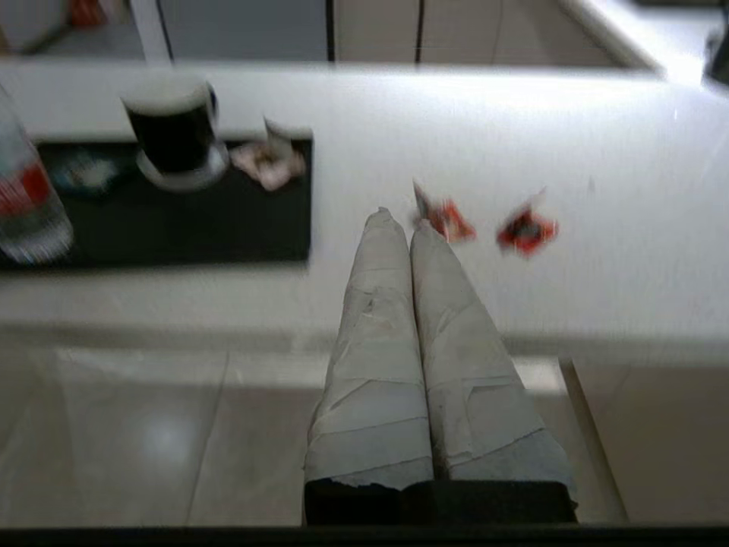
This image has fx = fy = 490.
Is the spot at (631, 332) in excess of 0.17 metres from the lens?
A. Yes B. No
A
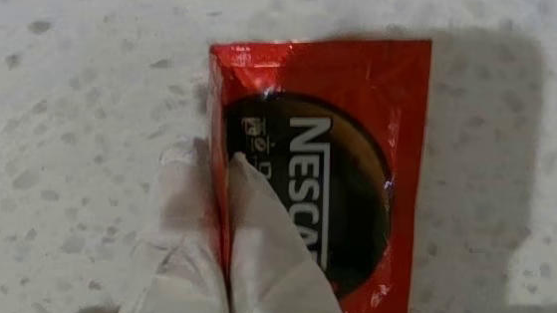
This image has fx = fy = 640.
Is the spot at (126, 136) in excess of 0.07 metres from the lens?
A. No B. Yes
B
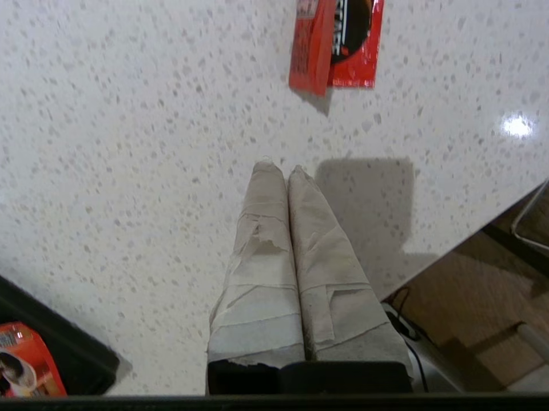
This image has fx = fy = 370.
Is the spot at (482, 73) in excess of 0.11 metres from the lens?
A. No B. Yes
B
